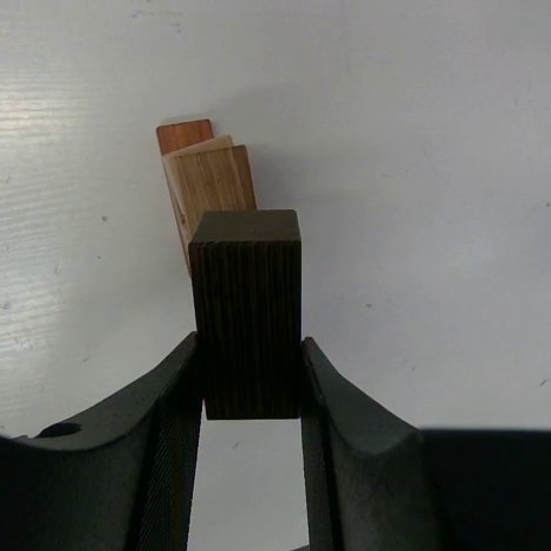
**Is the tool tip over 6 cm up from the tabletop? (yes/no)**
yes

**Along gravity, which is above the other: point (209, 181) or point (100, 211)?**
point (209, 181)

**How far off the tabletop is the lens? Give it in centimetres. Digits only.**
28.3

